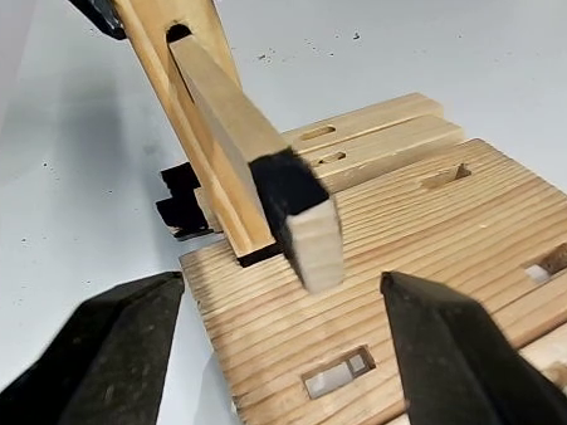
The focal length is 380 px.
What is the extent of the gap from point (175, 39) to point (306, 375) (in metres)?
0.16

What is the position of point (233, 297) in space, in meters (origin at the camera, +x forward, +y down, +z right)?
(0.207, 0.047, -0.028)

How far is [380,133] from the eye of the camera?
30.5 cm

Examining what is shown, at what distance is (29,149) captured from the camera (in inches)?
14.66

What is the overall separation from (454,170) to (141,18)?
0.677 feet

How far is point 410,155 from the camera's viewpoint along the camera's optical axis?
28.8 cm

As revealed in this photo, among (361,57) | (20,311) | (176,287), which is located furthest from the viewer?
(361,57)

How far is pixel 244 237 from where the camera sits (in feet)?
0.71

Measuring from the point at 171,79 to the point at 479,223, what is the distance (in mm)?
185

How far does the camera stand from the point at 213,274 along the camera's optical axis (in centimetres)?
22.1

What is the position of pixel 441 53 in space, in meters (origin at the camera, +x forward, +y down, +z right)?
(0.424, -0.166, 0.168)

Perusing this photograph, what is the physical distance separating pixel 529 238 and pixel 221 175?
17.6 cm

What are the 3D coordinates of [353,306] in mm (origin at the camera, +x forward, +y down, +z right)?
(194, 49, 37)

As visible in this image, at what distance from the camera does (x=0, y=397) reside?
2.18 inches

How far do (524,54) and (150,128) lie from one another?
38.0 cm

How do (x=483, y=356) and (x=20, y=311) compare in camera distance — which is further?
(x=20, y=311)

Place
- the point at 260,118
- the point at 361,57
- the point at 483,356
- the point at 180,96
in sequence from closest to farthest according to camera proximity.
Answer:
1. the point at 483,356
2. the point at 260,118
3. the point at 180,96
4. the point at 361,57

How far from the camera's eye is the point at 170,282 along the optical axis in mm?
93

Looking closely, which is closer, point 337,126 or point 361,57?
point 337,126

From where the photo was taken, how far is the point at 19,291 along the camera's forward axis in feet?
0.84

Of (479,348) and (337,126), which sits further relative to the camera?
(337,126)

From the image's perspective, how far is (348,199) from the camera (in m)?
0.26

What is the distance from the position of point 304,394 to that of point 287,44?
0.41 m
